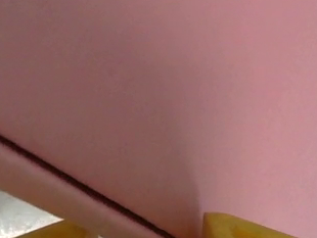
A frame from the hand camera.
camera depth of the box near (161, 20) = 0.079 m.
pixel (199, 75) vs pixel (307, 204) closest = Pixel (199, 75).
camera proximity pixel (245, 167) vs pixel (41, 153) = Pixel (41, 153).
pixel (287, 192)/pixel (79, 44) farther from lens = Pixel (287, 192).
pixel (227, 147) depth value = 0.096 m.
Distance (pixel (41, 153), the box near (161, 20)) = 0.034 m.
line length pixel (307, 204) to pixel (245, 167) = 0.034 m.
pixel (199, 75) ↔ pixel (227, 147) distance = 0.020 m.
